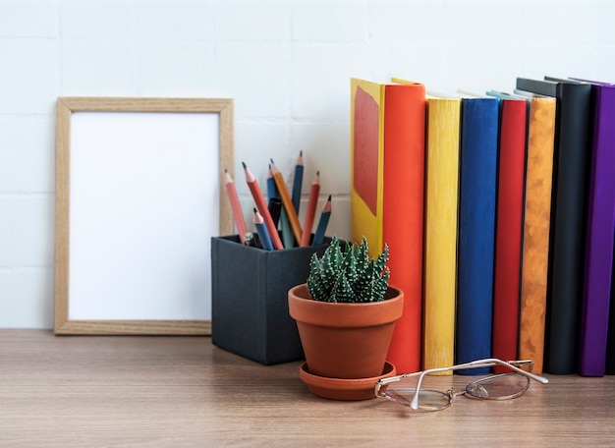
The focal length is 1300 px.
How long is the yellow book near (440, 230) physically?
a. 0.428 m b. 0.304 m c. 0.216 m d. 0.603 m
c.
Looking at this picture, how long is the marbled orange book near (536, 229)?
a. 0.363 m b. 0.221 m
b.
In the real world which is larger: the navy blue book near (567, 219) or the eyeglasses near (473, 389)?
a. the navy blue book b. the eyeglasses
a.
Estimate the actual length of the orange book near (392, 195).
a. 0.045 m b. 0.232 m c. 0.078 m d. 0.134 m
b.
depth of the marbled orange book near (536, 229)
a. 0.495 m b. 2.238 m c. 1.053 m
c.
